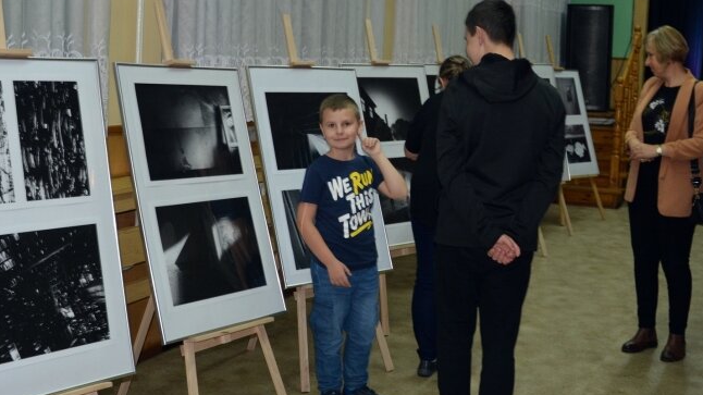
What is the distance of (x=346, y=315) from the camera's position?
3415 mm

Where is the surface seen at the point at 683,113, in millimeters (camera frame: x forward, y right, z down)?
(3875, 1403, -353)

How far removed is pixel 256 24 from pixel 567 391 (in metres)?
2.42

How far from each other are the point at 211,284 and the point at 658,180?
6.53 feet

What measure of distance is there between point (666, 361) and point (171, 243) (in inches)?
95.0

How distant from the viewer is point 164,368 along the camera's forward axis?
4.05 m

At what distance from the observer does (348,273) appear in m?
3.26

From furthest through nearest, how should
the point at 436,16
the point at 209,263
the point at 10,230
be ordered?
the point at 436,16, the point at 209,263, the point at 10,230

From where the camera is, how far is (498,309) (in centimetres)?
282

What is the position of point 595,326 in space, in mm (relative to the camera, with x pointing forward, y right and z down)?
(4767, 1271, 674)

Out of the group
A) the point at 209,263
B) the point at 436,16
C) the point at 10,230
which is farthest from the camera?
the point at 436,16

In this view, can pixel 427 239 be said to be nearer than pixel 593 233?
Yes

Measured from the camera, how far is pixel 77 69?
2.81m

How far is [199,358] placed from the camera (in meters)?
4.21

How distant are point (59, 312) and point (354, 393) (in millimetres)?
1335

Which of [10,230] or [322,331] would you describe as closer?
[10,230]

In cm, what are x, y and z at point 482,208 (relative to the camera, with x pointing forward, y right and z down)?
(273, 39, 3)

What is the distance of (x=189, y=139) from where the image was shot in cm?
326

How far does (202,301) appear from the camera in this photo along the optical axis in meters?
3.08

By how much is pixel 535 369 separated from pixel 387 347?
67 cm

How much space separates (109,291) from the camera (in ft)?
8.99

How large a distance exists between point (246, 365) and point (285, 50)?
1.81 meters

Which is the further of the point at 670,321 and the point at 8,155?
the point at 670,321
